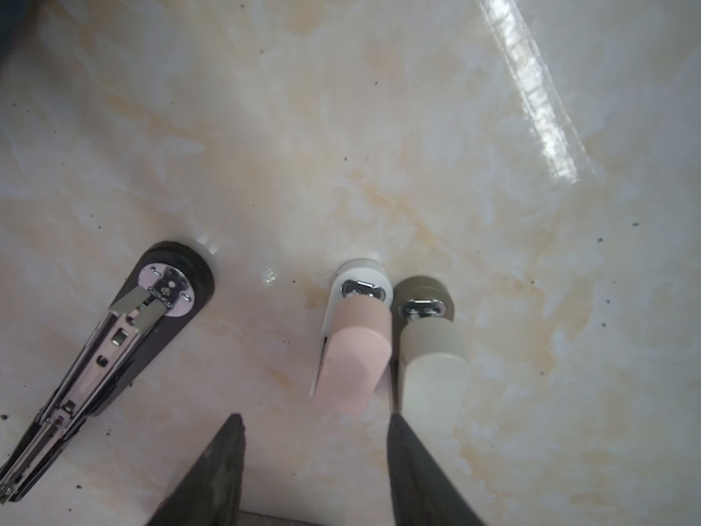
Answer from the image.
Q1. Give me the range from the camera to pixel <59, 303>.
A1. 15.1cm

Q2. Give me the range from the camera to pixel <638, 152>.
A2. 11.4cm

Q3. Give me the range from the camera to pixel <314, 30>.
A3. 9.7cm

